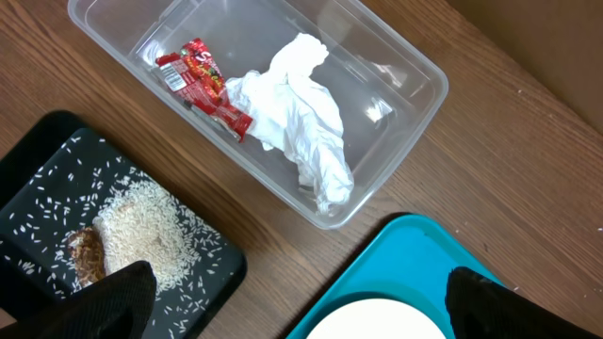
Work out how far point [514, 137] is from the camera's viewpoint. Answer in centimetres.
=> about 40.2 cm
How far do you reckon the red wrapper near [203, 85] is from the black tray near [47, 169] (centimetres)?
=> about 20.4 cm
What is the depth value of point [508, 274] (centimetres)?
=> about 38.3 cm
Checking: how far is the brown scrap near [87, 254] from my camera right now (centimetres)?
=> about 32.3 cm
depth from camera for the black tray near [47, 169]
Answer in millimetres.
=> about 346 mm
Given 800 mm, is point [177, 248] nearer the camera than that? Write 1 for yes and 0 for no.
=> 1
